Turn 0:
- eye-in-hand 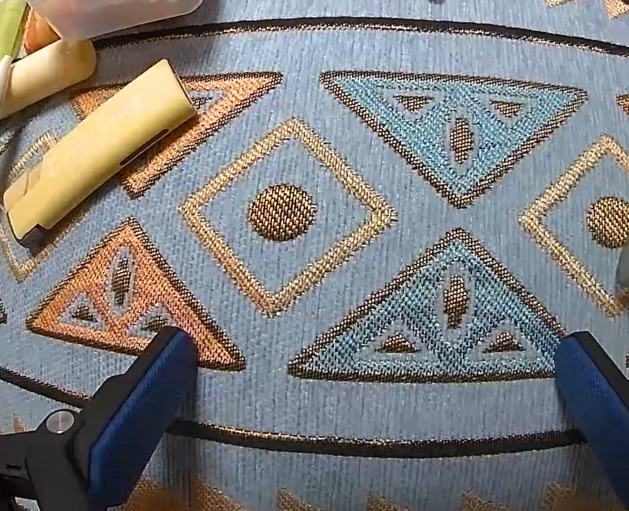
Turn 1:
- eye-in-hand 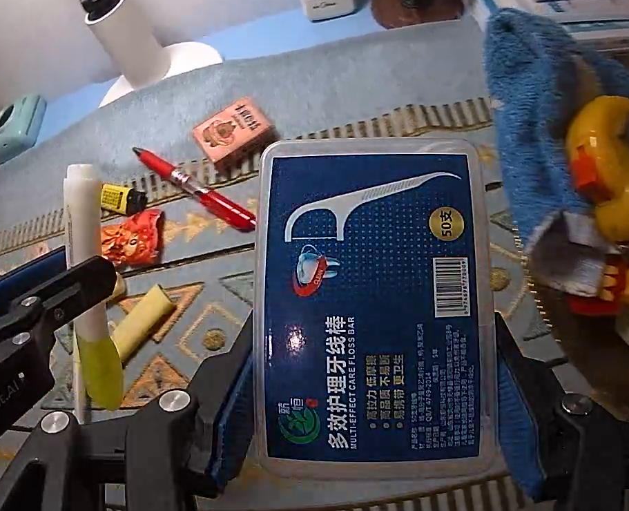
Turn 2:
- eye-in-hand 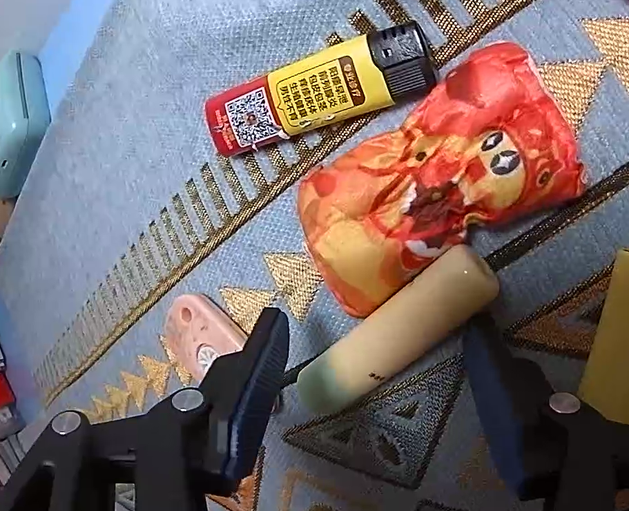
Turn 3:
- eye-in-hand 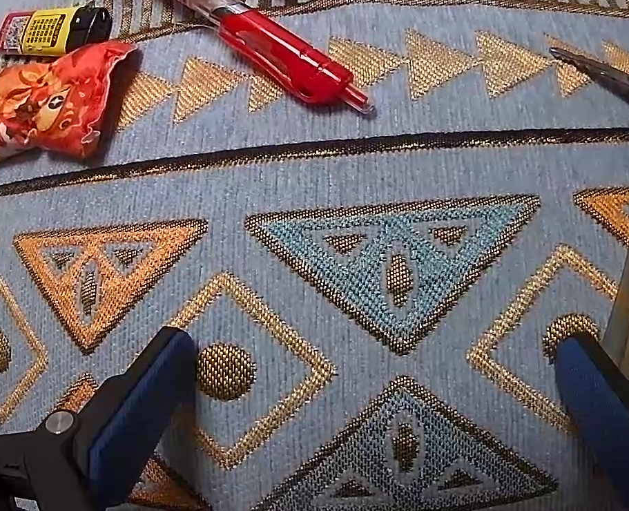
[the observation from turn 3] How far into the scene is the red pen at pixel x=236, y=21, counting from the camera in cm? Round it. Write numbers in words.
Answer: Thirteen centimetres.
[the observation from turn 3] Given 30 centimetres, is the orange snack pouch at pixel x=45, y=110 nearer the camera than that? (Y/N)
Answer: Y.
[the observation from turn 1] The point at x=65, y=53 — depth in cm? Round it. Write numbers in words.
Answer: Forty centimetres.
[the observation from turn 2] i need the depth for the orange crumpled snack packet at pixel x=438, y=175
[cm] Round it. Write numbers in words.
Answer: Eleven centimetres.
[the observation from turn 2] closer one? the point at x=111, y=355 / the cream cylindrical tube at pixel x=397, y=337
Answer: The cream cylindrical tube at pixel x=397, y=337.
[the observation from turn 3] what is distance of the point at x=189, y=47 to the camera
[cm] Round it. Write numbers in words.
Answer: Fourteen centimetres.
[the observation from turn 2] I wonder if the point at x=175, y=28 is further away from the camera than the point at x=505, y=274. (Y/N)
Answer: Y.
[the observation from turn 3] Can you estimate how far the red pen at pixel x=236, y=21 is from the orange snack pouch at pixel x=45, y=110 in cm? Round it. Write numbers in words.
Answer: Eight centimetres.
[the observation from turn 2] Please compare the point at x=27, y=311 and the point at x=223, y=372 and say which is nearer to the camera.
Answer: The point at x=223, y=372.
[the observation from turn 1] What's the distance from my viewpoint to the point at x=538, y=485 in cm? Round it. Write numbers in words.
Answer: Six centimetres.
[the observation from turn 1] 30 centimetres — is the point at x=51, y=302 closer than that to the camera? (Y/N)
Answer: Y.
